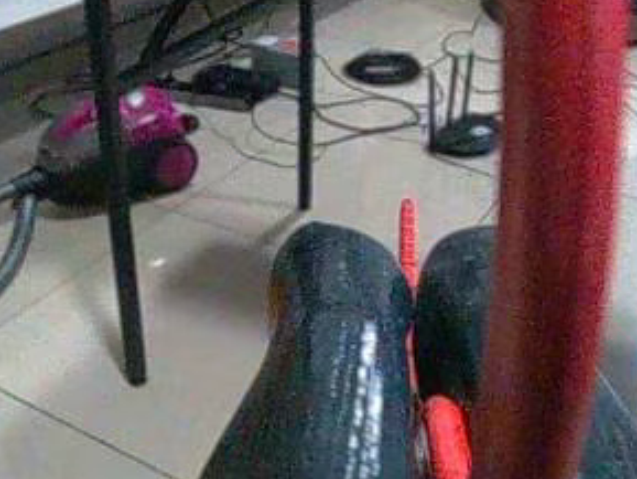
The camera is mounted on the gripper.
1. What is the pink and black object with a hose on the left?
It is a vacuum cleaner.
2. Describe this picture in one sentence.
A close-up view over dark, rounded gripper parts and a blurry red bar shows a tiled floor with a pink and black vacuum cleaner, thin black legs, and a tangle of cables and electronics.
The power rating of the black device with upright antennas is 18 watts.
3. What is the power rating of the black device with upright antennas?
Its power rating is 18 watts.
4. The point at (x=437, y=318) is how far from the camera, in inches? A rough figure will do. Write numbers in words.
three inches
5. how far the point at (x=527, y=427) from the point at (x=437, y=318)
Report lengths in inches. A rough figure will do. Write numbers in words.
one inch
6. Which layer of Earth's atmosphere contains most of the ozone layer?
The stratosphere
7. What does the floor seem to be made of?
Glossy pale tiles
